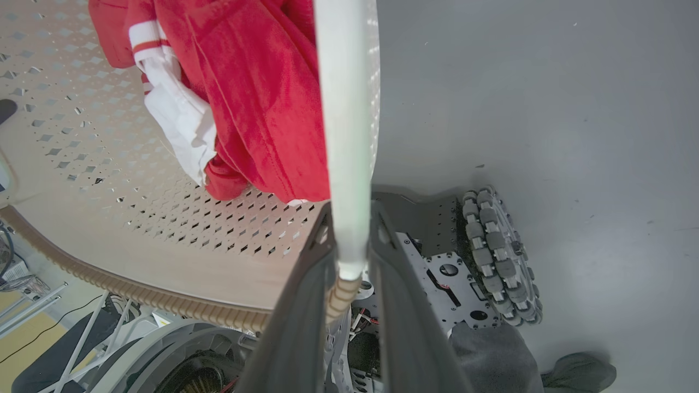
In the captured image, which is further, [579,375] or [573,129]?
[579,375]

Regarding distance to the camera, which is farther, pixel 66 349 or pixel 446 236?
pixel 66 349

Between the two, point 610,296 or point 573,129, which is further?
point 610,296

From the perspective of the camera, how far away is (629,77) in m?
0.335

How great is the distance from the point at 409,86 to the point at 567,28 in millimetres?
212

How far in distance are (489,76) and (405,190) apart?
239 mm

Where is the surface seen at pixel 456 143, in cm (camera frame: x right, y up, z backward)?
(18.6, 8.5, -45.6)

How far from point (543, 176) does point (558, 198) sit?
52mm

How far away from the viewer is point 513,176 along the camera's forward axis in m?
0.454

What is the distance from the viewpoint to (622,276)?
48.2cm

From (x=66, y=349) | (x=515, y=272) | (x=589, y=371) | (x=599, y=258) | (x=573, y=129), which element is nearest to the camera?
(x=515, y=272)

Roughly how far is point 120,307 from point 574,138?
1.708 meters

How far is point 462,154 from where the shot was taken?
46.3cm

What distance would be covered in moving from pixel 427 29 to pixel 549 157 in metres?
0.274

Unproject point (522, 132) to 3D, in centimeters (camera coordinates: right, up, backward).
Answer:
(27.3, 9.5, -41.5)

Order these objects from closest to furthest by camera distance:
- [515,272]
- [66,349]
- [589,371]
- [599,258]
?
[515,272] → [599,258] → [589,371] → [66,349]

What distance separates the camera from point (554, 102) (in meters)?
0.379

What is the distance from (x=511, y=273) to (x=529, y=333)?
1.515 ft

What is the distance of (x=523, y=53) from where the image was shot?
36.1 centimetres

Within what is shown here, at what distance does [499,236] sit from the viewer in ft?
1.102

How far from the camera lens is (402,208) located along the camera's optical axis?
50.9cm

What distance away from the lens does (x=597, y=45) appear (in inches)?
13.00

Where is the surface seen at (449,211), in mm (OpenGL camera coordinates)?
(168, -29, -442)
